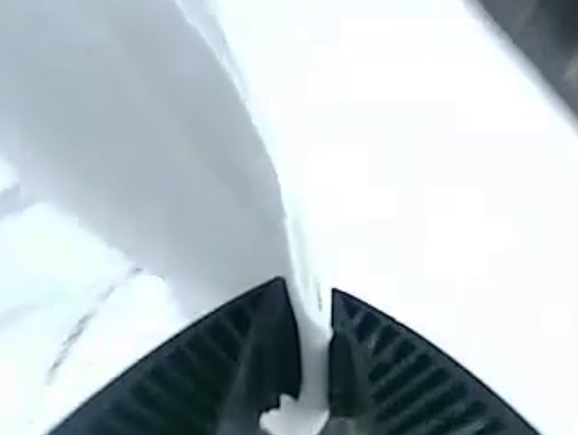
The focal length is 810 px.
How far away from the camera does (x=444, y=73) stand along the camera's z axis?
0.37 m

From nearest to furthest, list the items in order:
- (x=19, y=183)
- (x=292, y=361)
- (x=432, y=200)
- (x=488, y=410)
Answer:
(x=488, y=410) < (x=292, y=361) < (x=19, y=183) < (x=432, y=200)

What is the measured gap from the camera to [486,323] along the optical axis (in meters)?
0.36

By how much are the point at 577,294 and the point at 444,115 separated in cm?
11.2

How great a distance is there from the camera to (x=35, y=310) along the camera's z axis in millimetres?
281

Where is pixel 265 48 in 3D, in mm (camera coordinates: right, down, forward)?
(-9, -68, 329)

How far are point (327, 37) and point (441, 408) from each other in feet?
0.86

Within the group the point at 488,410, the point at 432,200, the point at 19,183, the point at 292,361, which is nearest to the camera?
the point at 488,410

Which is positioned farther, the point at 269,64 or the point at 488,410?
the point at 269,64

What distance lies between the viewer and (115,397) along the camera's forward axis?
0.341ft

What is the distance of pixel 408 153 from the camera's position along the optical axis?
35.4 centimetres

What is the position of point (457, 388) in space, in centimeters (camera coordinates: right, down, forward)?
(2.2, 2.2, 10.4)

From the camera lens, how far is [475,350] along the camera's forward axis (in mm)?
360

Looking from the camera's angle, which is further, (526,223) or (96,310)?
(526,223)

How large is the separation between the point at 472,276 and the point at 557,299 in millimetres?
52

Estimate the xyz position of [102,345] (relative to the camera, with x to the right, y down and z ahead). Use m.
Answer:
(-0.064, 0.044, 0.289)

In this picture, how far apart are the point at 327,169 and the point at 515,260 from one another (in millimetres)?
106

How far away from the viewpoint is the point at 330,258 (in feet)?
1.09

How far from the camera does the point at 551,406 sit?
37.6 centimetres

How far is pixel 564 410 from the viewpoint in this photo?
14.92 inches

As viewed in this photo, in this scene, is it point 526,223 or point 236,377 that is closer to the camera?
point 236,377

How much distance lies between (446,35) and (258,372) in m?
0.29

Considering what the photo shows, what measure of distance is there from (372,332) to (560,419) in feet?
0.96
